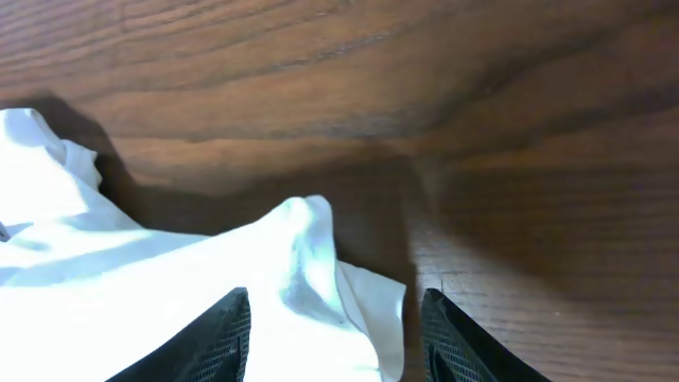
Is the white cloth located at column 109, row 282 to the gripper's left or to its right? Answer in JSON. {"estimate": "left"}
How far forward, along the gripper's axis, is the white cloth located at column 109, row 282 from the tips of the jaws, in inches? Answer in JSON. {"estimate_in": 2.2}
